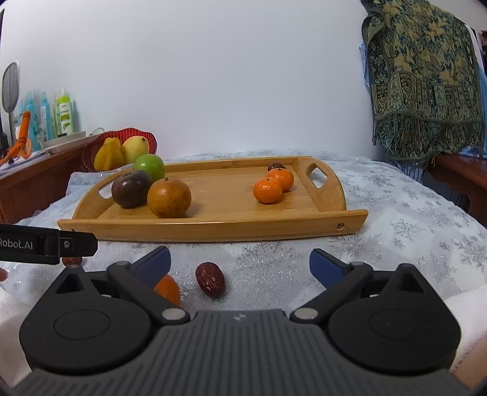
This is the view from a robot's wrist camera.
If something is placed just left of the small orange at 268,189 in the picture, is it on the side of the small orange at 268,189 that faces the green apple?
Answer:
yes
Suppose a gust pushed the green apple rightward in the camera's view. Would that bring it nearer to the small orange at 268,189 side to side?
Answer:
yes
